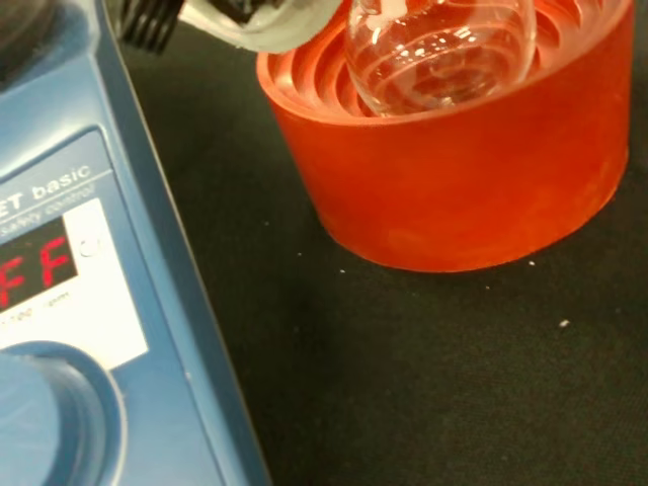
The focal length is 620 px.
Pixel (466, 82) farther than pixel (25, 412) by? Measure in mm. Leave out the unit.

55

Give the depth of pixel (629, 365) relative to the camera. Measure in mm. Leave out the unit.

130

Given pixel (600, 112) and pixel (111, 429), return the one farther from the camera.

pixel (600, 112)

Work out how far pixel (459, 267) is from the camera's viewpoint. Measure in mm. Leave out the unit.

159

